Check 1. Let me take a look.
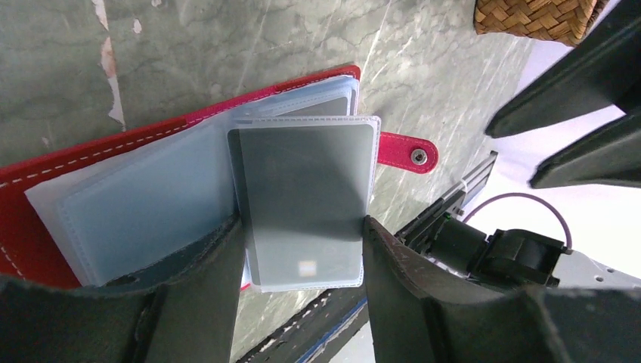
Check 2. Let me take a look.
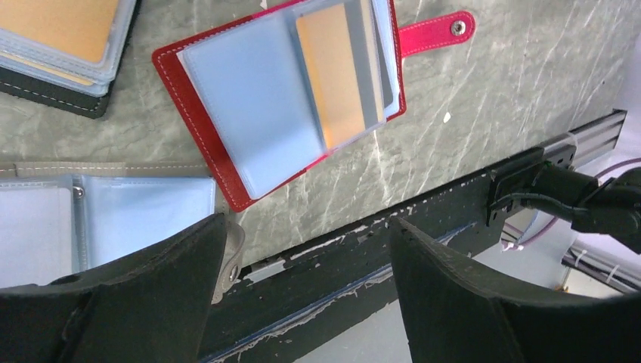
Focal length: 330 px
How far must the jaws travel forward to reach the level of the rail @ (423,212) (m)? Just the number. 0.11
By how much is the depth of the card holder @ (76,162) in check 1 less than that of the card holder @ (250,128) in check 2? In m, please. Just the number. 0.10
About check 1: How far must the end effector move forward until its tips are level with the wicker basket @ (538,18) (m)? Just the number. 0.17
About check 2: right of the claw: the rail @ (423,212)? yes
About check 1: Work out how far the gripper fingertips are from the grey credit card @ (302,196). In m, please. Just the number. 0.02
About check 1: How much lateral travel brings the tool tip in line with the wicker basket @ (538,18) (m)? right by 0.17
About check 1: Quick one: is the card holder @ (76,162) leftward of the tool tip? yes
